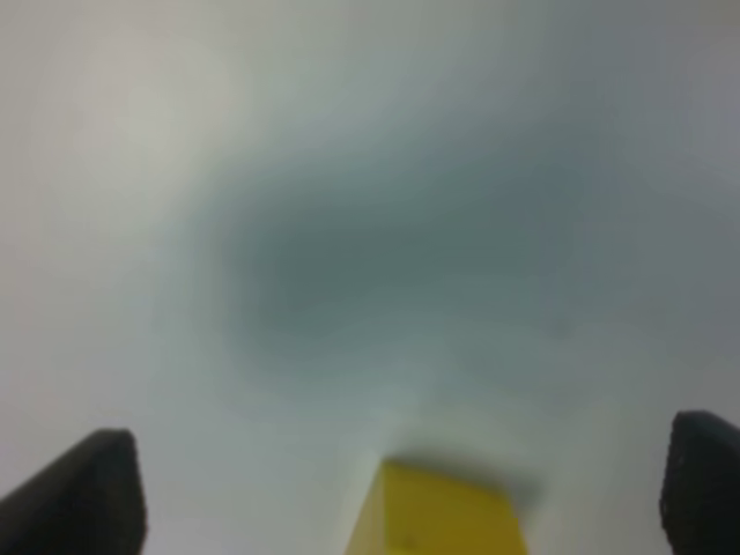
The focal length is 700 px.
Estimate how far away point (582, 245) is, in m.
0.184
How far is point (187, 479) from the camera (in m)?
0.200
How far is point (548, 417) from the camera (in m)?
0.201
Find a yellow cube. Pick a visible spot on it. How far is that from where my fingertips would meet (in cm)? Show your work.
Where the fingertips would meet: at (386, 453), depth: about 12.0 cm
Yellow cube: at (439, 515), depth: about 19.8 cm
Forward = object depth - fingertip depth = 19.8 - 12.0 = 7.8 cm
Right of the fingertips: about 1.6 cm
Down from the fingertips: about 3.6 cm
Total distance = sqrt(forward^2 + right^2 + down^2) = sqrt(7.8^2 + 1.6^2 + 3.6^2) = 8.7 cm
